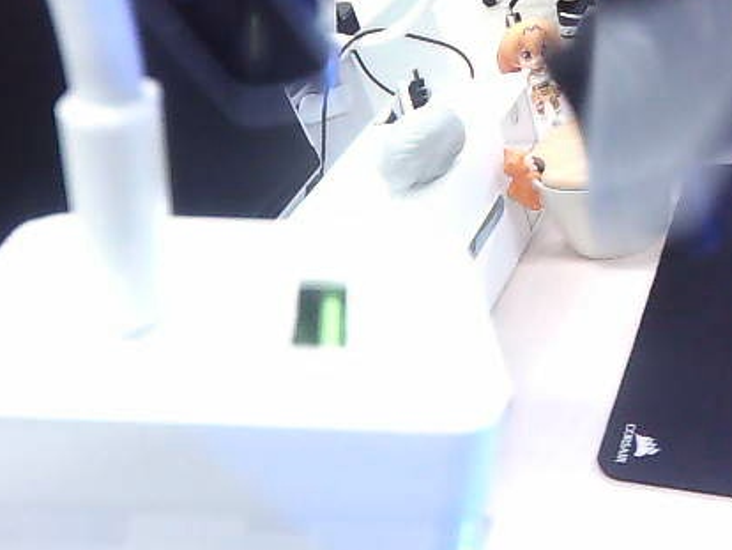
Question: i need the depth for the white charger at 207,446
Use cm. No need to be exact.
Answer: 6 centimetres

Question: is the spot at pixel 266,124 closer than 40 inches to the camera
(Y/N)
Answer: Y

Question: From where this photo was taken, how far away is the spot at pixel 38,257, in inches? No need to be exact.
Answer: 3 inches

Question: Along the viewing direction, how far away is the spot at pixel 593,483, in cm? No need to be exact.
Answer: 48 centimetres

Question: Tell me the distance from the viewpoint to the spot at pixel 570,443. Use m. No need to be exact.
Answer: 0.51 metres

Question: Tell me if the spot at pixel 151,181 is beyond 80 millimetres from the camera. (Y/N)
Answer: N

